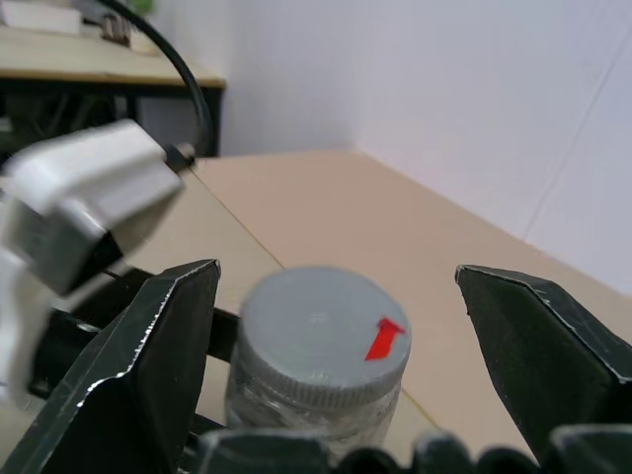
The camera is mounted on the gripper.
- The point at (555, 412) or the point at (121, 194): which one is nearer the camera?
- the point at (555, 412)
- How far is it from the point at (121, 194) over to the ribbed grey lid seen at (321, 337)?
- around 7.1 cm
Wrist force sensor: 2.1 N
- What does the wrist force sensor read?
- 2.1 N
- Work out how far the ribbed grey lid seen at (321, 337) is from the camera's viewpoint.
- around 10.5 cm
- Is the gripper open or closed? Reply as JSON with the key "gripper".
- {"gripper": "open"}
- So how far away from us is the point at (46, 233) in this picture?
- around 10.8 cm
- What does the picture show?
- A clear jar with a grey screw cap stands on a light brown surface between the black fingers of a gripper, with a white robotic device at the left.
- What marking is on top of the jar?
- There is a small red arrow on top of it.
